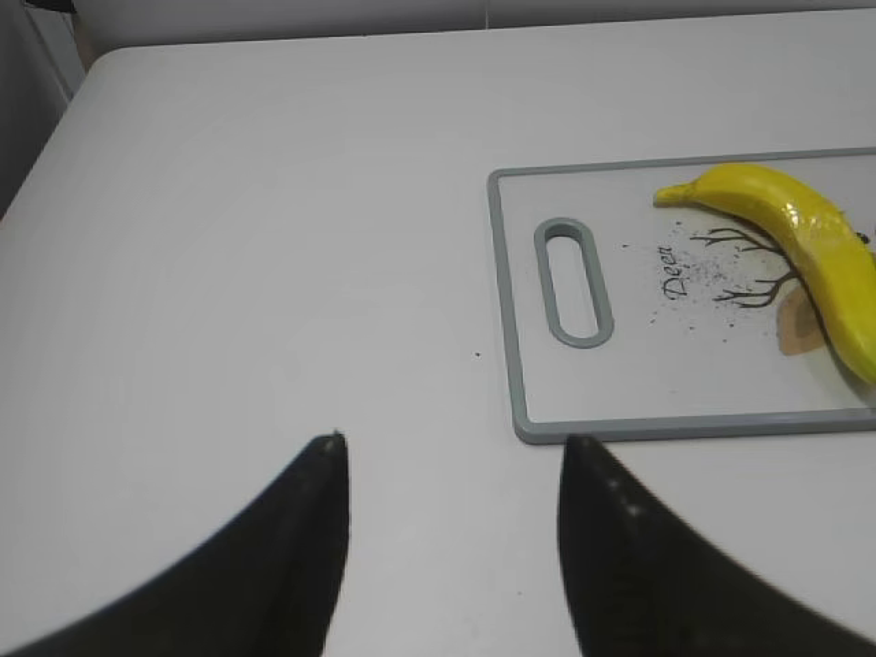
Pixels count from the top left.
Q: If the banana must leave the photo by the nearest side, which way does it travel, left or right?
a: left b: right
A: b
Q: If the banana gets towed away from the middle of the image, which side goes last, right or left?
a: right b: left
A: b
